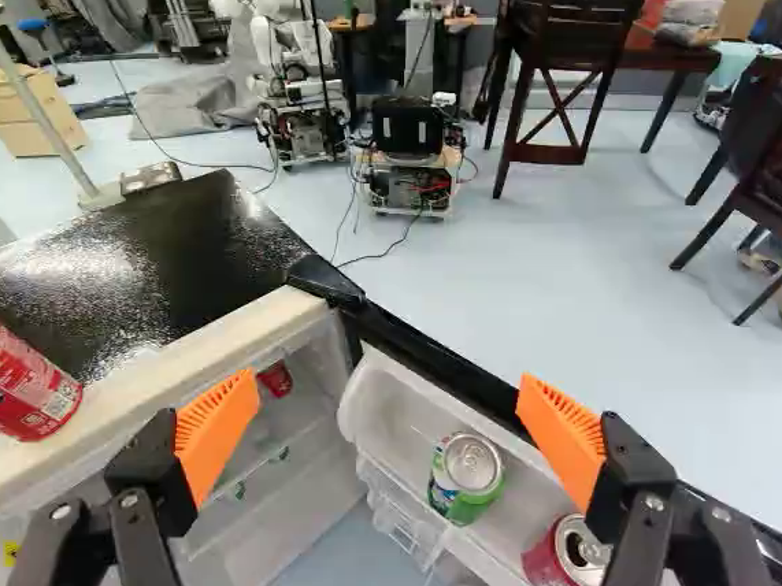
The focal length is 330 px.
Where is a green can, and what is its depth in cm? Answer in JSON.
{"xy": [464, 488], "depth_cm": 27.9}
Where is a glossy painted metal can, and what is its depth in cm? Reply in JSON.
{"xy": [567, 560], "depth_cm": 25.5}
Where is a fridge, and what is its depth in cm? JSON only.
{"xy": [380, 392], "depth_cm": 37.6}
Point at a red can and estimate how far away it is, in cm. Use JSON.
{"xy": [26, 389], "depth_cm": 23.3}
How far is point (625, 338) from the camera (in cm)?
127.8
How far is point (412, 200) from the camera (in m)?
1.752
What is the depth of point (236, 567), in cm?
72.4
